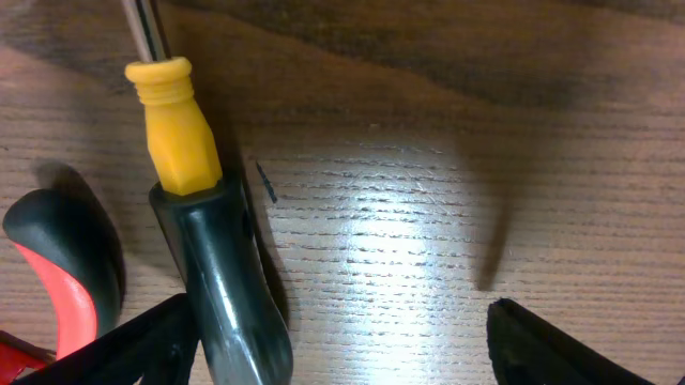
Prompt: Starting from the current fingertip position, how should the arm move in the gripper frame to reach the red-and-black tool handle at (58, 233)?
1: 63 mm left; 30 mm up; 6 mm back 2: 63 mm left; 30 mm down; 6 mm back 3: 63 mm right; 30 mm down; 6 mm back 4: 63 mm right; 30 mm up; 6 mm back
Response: 1: 63 mm left; 30 mm up; 6 mm back

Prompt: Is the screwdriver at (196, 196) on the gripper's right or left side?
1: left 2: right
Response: 1: left

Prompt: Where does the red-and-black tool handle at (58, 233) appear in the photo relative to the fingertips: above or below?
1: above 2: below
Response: 1: above

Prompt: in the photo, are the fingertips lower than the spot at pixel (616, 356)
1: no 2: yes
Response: 1: no

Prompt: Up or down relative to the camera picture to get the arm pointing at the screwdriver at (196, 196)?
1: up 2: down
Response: 1: up

